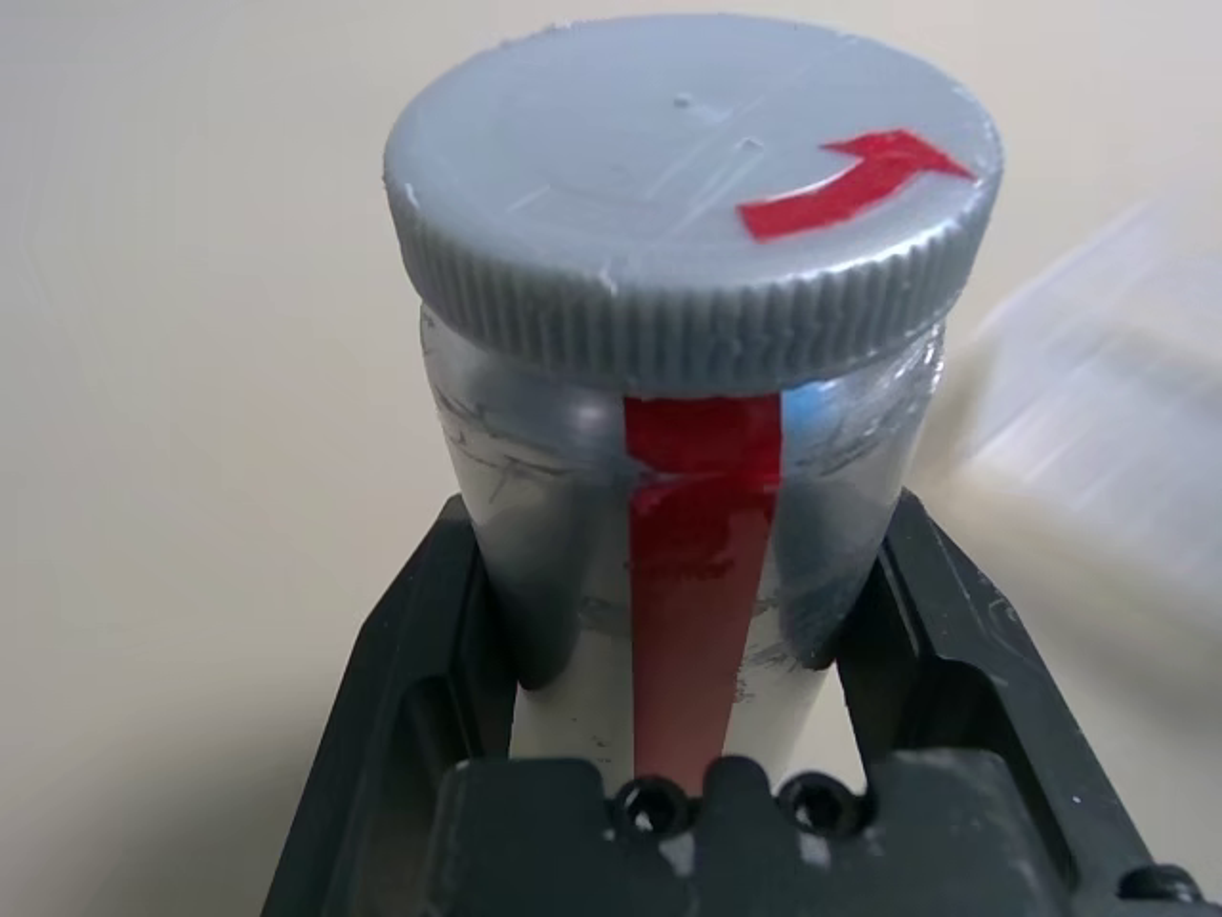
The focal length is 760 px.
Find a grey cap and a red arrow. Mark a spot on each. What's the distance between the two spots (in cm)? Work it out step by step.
Grey cap: pixel (655, 205), depth: about 5.6 cm
Red arrow: pixel (898, 157), depth: about 5.8 cm
Difference in the image plane: about 2.0 cm
Depth difference = 5.8 - 5.6 = 0.2 cm
Total distance = sqrt(difference in the image plane^2 + depth difference^2) = sqrt(2.0^2 + 0.2^2) = 2.0 cm
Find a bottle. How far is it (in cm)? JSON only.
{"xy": [690, 234], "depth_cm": 5.3}
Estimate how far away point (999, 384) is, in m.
0.247
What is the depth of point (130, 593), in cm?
18.8
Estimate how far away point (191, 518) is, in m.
0.205
